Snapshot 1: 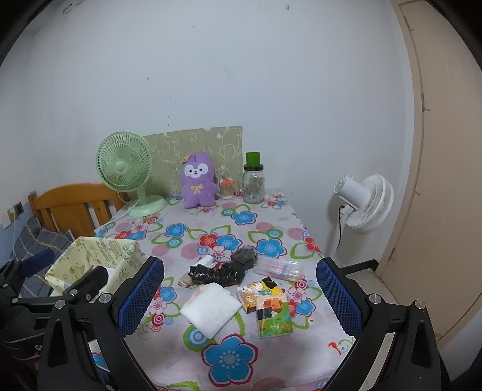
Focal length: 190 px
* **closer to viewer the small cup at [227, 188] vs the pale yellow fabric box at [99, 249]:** The pale yellow fabric box
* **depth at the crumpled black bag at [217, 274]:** 34.9 cm
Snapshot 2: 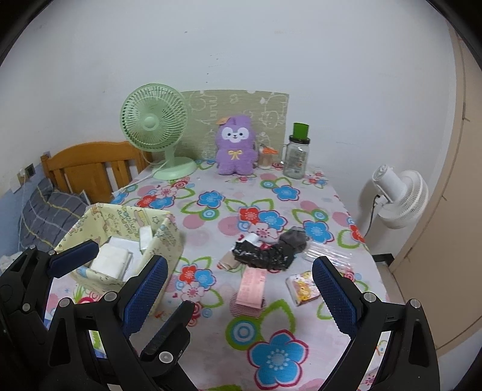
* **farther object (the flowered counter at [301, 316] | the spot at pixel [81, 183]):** The spot at pixel [81, 183]
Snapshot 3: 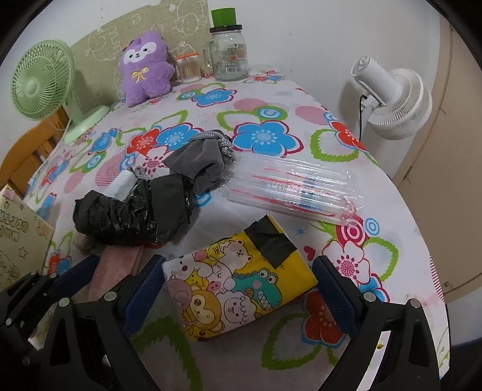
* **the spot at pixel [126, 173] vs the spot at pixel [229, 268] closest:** The spot at pixel [229, 268]
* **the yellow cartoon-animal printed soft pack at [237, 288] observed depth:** 8.9 cm
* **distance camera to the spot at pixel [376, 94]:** 36.9 cm
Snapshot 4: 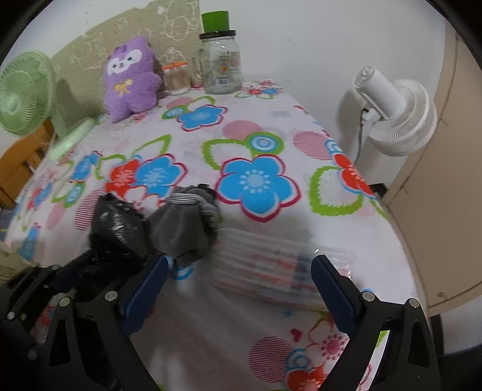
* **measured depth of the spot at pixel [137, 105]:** 30.8 cm
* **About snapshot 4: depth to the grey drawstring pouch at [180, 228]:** 11.5 cm
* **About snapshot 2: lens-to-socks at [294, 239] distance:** 34.0 cm
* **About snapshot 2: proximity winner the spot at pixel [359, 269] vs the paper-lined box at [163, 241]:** The paper-lined box at [163, 241]
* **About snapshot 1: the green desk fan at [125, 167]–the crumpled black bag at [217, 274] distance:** 45.2 cm
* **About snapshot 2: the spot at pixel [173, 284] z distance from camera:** 29.1 cm
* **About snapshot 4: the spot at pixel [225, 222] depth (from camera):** 15.6 cm
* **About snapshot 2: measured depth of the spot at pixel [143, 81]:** 55.0 cm
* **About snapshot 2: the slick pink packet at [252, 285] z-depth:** 28.6 cm
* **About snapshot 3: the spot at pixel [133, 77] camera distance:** 30.3 cm
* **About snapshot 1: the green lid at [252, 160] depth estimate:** 64.2 cm
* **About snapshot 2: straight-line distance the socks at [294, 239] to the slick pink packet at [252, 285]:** 12.1 cm
